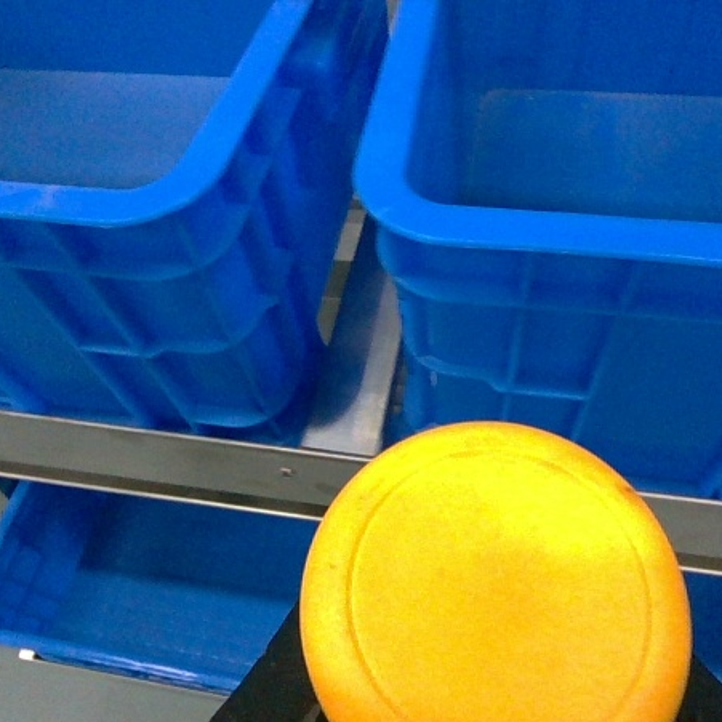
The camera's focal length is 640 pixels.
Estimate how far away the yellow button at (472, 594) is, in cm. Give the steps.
True size ≈ 4.0 cm
Opposite edges: (301, 594), (687, 594)
Apparent size = 687 - 301 = 386 px
Distance from the camera = focal length * true size / apparent size = 640 * 4.0 / 386 = 6.6 cm
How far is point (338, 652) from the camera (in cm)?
6.3
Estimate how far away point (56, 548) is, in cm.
75.0
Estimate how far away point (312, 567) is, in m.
0.067
